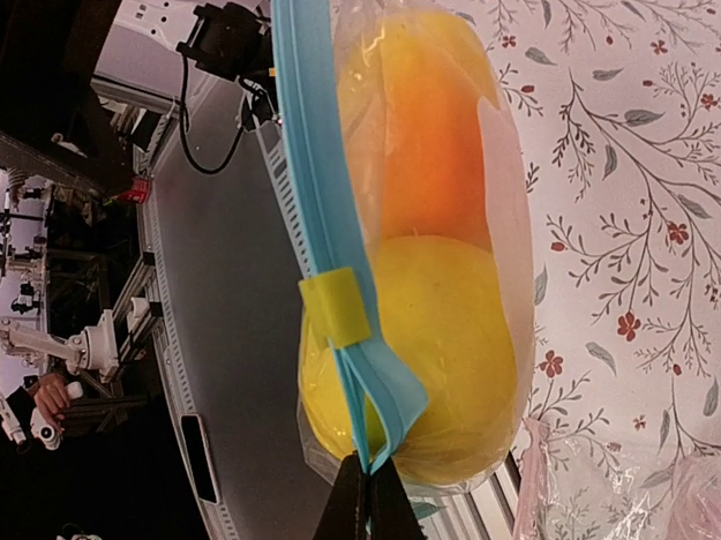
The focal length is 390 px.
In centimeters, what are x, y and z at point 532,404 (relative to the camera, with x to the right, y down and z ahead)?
(12.9, 10.1, 26.6)

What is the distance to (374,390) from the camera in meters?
0.075

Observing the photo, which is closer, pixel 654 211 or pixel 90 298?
pixel 654 211

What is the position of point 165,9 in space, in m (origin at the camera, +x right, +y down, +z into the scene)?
(-0.215, -0.286, 0.331)

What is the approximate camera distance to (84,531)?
0.558 meters

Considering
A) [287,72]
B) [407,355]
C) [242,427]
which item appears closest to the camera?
[287,72]

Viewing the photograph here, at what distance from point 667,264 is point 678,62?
156mm

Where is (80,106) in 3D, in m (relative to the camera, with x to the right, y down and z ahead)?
(-0.117, -0.068, 0.125)

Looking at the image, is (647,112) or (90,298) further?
(90,298)

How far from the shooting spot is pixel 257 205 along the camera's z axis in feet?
1.618

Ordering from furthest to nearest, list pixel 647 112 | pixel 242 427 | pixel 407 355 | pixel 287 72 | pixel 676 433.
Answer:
pixel 242 427 → pixel 647 112 → pixel 676 433 → pixel 407 355 → pixel 287 72

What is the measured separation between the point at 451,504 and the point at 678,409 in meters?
0.202

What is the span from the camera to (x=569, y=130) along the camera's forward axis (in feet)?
0.850

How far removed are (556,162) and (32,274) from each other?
3.361 meters

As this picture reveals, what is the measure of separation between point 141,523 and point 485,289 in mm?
960

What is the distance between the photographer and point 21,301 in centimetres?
250.8

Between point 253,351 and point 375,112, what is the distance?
1.410 ft

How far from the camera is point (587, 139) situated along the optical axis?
25.0 cm

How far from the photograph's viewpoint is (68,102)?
0.122 m

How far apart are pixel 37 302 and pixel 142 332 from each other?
305.4cm

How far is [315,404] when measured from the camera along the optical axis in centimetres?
9.8

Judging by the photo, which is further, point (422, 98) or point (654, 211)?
point (654, 211)

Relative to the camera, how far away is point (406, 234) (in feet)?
0.339
